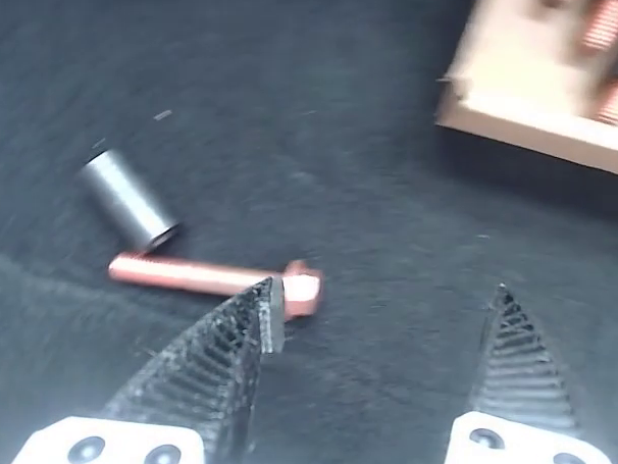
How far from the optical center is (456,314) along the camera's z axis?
0.561 ft

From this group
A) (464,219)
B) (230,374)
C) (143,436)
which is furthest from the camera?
(464,219)

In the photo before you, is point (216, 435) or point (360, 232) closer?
point (216, 435)

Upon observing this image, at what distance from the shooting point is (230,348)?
0.337 ft

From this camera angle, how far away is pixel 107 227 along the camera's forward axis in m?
0.178

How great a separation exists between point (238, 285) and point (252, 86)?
0.072 m

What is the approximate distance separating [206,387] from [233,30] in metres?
0.126

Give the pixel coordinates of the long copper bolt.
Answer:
(198, 274)

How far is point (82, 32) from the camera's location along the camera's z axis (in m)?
0.170

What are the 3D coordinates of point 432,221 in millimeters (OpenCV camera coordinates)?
(45, -4, 168)

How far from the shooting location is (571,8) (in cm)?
14.7

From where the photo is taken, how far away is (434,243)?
0.169 meters

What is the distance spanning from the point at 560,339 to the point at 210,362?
131 mm

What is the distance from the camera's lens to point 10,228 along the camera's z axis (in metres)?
0.182

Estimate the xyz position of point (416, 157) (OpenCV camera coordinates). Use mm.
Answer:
(39, -27, 166)

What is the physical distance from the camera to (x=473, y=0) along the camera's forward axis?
15.8 cm

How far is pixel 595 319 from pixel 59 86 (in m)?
0.213

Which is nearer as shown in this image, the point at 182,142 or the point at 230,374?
the point at 230,374
